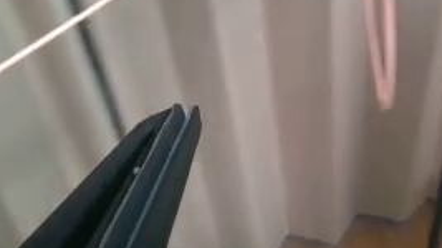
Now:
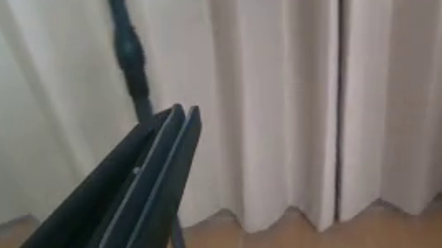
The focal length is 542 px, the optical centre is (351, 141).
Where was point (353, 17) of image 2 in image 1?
[118, 82]
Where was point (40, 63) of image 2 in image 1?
out of view
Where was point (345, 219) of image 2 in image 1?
out of view
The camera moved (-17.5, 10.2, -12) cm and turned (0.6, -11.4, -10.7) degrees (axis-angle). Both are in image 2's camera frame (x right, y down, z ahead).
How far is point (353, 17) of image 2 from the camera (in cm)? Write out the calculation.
Match in image 1: (118, 82)
Lens distortion: small
Without the rotation = (118, 82) rotated by (-0.6, 11.4, 10.7) degrees = (250, 61)
Parallax in x = 250 - 353 = -103 px
Pixels from centre = 250 - 351 = -101 px
Depth = (focal length × move right - pixels from centre × move ahead) / parallax = (542 × (-17.5) - (-101) × (-12)) / (-103) = (-9485 - 1212) / (-103) = -10697 / (-103) = 103.9 cm
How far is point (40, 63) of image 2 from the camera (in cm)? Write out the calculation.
Match in image 1: out of view, so can't triangulate
Depth by eye ≈ 104.1 cm
